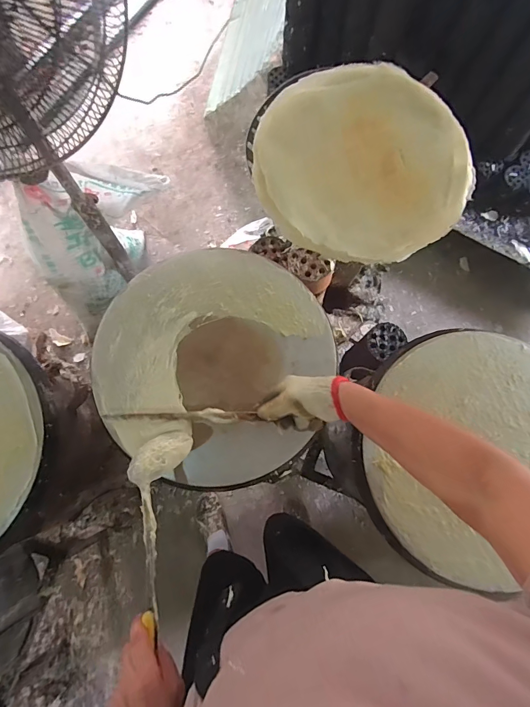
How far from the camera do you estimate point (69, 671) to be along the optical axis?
117.1 centimetres

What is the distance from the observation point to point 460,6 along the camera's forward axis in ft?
3.437

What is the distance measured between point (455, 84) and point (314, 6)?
50.3 cm

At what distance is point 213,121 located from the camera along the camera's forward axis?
1.711 meters

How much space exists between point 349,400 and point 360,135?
1.693ft

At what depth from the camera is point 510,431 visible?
60.3 centimetres

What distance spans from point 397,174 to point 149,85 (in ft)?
5.337

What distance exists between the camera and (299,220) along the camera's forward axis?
63.1 centimetres

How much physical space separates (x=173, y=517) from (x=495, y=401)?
1.106 meters

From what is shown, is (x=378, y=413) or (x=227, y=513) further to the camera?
(x=227, y=513)

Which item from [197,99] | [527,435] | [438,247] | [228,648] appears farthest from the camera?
[197,99]

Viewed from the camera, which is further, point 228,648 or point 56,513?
point 56,513

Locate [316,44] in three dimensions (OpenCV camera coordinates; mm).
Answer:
(172, -1025, 1240)

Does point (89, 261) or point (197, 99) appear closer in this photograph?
point (89, 261)

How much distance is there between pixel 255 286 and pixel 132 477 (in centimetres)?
35.2

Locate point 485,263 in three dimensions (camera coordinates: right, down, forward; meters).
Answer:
(0.857, -0.350, 1.452)

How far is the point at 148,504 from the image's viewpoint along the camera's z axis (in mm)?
479

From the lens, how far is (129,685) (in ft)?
1.284

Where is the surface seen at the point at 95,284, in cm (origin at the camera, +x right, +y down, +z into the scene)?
(-54.1, -21.9, 118.9)

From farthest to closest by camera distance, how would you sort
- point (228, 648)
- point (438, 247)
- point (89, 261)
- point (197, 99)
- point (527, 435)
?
point (197, 99) > point (438, 247) > point (89, 261) > point (527, 435) > point (228, 648)

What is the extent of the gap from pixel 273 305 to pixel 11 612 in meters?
0.903

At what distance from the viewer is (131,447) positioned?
556 millimetres

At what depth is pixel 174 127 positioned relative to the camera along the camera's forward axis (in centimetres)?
169.1
